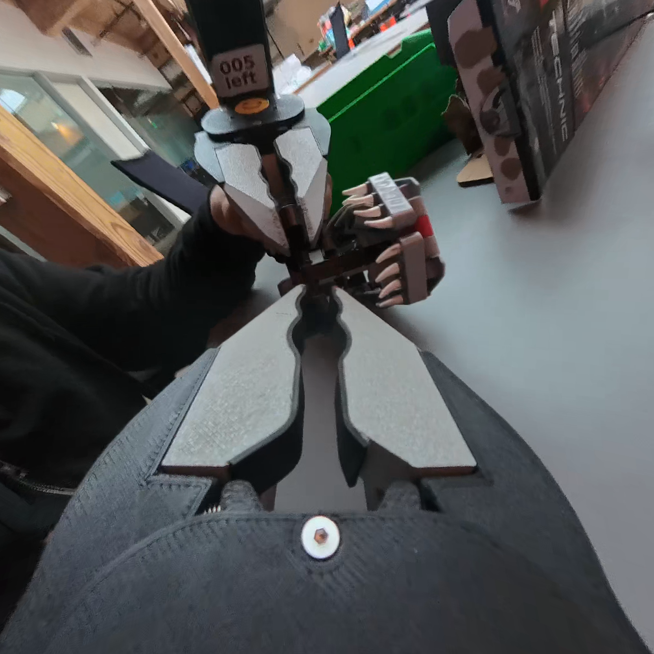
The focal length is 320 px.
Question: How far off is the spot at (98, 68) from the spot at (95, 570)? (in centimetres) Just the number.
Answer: 665.0

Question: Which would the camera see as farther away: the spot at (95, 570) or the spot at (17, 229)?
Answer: spot at (17, 229)

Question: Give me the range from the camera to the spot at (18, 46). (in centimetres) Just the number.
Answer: 320.6

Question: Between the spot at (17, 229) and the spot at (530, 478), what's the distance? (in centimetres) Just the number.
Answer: 116.3

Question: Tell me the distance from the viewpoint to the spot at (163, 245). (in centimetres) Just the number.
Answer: 445.4

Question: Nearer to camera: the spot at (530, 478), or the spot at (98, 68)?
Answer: spot at (530, 478)

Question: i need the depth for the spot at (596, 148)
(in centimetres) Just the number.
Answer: 24.6

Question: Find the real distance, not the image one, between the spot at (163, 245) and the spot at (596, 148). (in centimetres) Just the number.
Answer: 503.3

